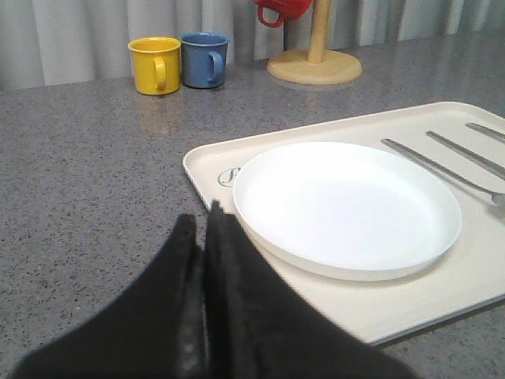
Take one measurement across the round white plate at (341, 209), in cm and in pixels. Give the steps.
Physical size ≈ 17.6 cm
Edge pixels: (233, 192), (459, 230)
Size in pixels = √((459 - 233)² + (230 - 192)²) = 229 px
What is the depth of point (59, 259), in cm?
35.2
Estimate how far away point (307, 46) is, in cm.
83.5
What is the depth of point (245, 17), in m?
0.78
